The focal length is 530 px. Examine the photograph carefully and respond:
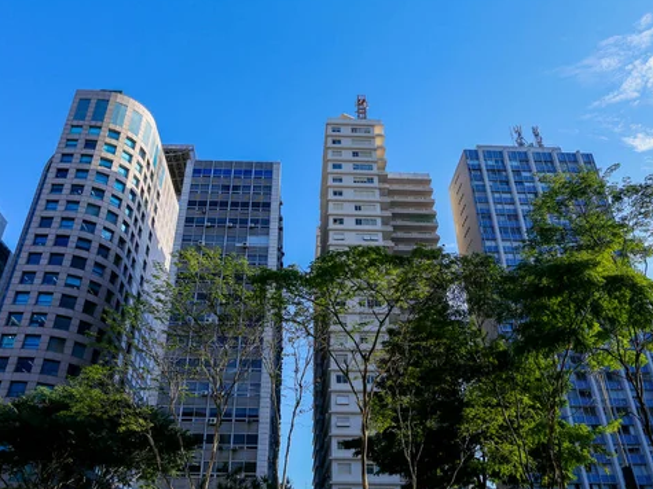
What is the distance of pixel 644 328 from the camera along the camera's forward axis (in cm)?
1631

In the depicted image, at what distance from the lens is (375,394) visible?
25.3 m

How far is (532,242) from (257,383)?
119 ft

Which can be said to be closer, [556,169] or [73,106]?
[73,106]

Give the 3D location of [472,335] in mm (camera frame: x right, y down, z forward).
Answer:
(5673, 3560, 20968)

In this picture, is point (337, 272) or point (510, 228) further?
point (510, 228)

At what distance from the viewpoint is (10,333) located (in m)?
47.8

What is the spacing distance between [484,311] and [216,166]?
2015 inches

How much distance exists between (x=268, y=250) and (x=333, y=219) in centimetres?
801

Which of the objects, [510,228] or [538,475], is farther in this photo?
[510,228]

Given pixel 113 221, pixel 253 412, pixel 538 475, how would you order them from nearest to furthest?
pixel 538 475 < pixel 253 412 < pixel 113 221

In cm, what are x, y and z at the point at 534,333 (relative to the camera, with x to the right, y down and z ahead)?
(660, 282, 1717)

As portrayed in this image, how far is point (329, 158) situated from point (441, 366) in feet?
142

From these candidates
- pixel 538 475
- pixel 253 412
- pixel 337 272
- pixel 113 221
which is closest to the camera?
pixel 337 272

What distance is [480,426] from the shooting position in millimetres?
22918

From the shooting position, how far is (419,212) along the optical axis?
221ft

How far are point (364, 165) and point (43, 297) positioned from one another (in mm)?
37056

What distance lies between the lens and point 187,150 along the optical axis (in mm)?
79015

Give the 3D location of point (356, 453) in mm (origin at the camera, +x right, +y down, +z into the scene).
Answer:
(1856, 12904, 33014)

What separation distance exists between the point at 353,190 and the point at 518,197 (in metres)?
26.3

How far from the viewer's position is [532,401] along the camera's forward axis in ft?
71.2

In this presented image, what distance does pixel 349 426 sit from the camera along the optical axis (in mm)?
47624

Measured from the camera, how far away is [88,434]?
28937 mm
